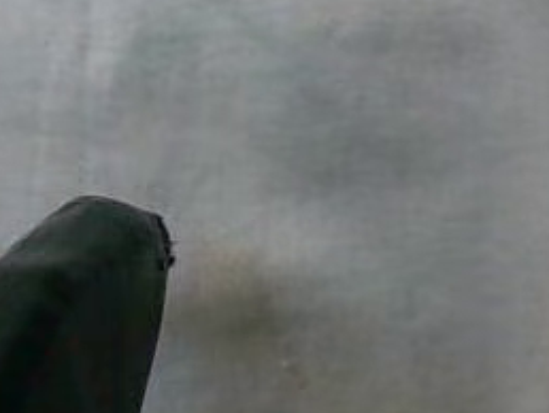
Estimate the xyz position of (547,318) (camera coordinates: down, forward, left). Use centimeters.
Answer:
(1.5, 11.0, -3.5)

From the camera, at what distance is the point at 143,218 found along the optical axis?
99 millimetres

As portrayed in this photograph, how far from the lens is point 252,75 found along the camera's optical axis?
0.112 metres

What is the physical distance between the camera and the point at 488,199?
0.107 m

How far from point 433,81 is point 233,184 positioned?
29 millimetres

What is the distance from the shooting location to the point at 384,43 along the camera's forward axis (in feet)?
0.349

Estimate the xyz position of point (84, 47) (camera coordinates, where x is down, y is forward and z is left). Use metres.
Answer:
(-0.021, 0.118, 0.025)

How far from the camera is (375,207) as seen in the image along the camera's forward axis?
0.366ft

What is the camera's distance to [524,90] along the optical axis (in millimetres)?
103

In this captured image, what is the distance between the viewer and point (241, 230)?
117 mm

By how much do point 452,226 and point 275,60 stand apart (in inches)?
1.21

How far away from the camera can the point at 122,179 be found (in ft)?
0.391

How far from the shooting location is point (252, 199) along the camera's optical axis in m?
0.115

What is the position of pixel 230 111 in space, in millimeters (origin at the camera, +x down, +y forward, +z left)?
(-12, 113, 5)

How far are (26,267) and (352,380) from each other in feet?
0.183

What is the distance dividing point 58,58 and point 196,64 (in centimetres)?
2.0

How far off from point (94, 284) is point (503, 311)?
55 millimetres
